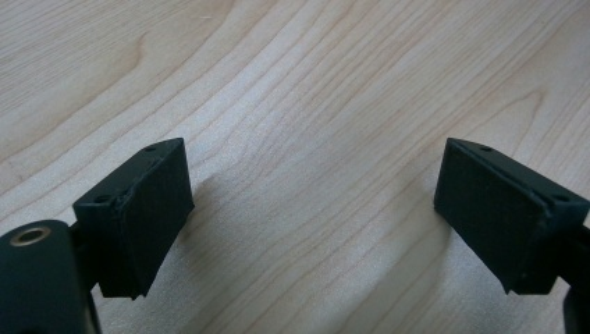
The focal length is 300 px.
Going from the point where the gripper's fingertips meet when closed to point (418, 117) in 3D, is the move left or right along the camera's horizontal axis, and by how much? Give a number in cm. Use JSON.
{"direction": "right", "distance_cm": 4.2}

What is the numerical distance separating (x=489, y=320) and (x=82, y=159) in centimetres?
14.1

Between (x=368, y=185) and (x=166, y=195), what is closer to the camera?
(x=166, y=195)

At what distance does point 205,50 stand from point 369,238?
9.9cm

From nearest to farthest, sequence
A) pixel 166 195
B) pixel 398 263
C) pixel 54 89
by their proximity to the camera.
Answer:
pixel 166 195 < pixel 398 263 < pixel 54 89

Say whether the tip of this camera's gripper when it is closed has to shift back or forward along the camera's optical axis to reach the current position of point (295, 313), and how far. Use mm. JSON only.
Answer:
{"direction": "back", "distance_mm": 20}

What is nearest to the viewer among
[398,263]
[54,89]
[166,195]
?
[166,195]

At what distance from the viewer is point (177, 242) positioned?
95 millimetres

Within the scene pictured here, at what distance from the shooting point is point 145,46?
126 millimetres

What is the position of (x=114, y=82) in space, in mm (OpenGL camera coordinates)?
(-72, 34, -119)

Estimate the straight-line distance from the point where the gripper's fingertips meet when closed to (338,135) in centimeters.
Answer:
1.3

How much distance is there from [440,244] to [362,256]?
0.026 metres

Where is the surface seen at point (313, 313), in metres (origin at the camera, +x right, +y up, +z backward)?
(0.005, -0.043, -0.088)

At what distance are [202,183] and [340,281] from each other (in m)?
0.055

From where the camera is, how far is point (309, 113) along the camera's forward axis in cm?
11.4

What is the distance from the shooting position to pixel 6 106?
114 mm

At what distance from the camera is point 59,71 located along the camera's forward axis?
0.396ft

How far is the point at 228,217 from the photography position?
0.099 metres

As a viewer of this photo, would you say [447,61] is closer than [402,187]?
No

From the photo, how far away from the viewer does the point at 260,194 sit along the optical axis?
102mm

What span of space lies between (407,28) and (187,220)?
12.0cm

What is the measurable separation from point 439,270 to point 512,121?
0.066 metres

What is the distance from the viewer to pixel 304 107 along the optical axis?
0.115 meters

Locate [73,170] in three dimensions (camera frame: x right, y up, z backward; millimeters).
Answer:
(-77, -1, -104)

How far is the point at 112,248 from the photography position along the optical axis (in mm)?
54

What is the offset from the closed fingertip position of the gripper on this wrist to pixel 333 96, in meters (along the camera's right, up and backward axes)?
(0.010, 0.023, -0.010)

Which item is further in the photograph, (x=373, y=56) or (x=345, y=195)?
(x=373, y=56)
